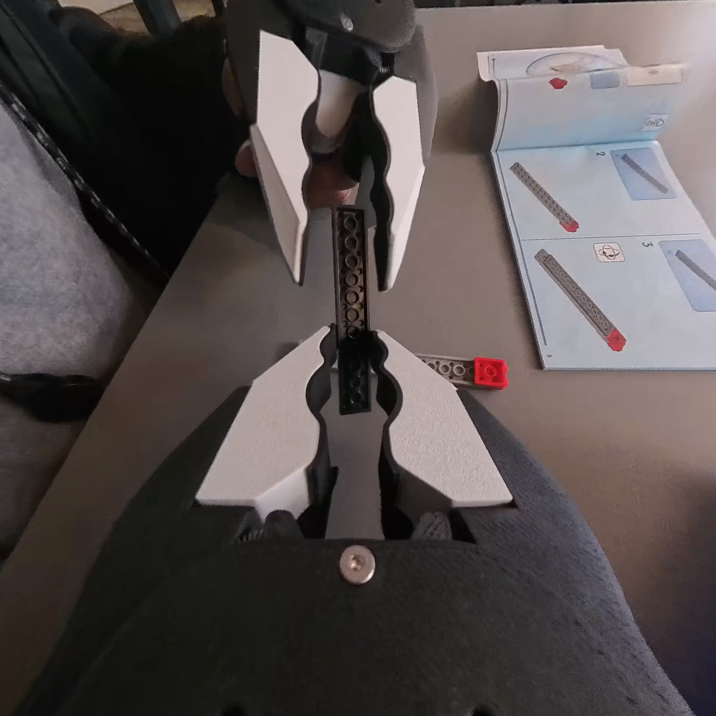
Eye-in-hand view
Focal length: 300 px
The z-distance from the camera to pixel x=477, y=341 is 7.2 in.
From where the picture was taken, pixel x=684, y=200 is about 8.4 in away.
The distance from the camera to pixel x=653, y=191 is 8.6 in.
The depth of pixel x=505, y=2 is 84.6 in.
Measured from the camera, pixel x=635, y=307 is 7.2 in away.
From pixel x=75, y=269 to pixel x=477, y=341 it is 9.9 in.
